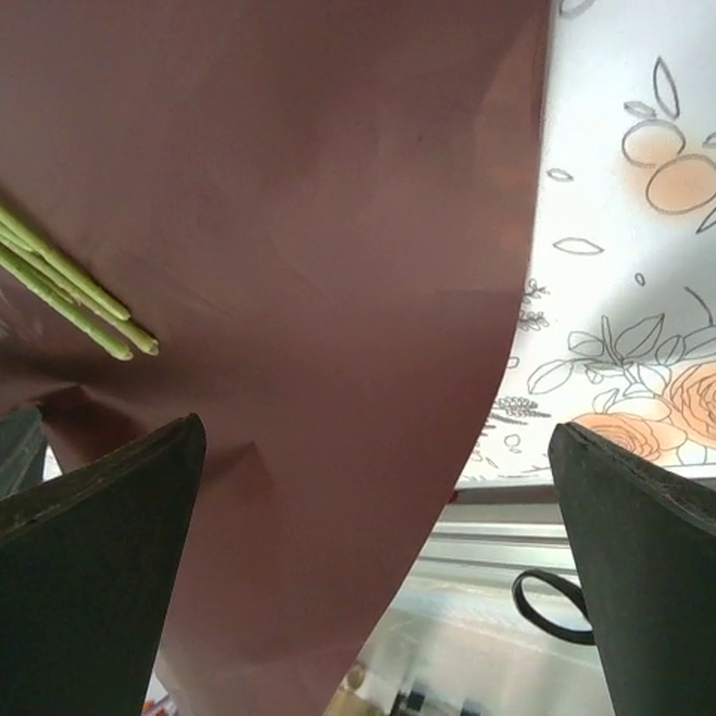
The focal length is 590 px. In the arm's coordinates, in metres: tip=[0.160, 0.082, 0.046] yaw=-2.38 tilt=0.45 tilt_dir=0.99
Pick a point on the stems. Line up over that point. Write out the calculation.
Stems: at (29, 254)
Where the gripper would land: (428, 332)
Gap right in the image ≈ -0.164 m
Gap up in the image ≈ -0.031 m, after correcting for the viewing angle (in raw pixels, the point is above the landing spot)
Image right, in the arm's axes = (cos(yaw), sin(yaw)) = (cos(-2.38), sin(-2.38)) = (-0.724, -0.690)
Image up, in the arm's axes = (-sin(yaw), cos(yaw)) = (0.690, -0.724)
Move = gap right × image right + gap up × image up = -0.164 × (-0.724, -0.690) + (-0.031) × (0.690, -0.724) = (0.097, 0.136) m
Target = tip + move = (0.160, 0.082) + (0.097, 0.136) = (0.257, 0.218) m
Distance to move = √(0.097² + 0.136²) = 0.167 m
Lined up already (within 0.02 m)? 0.167 ≥ 0.02, so no
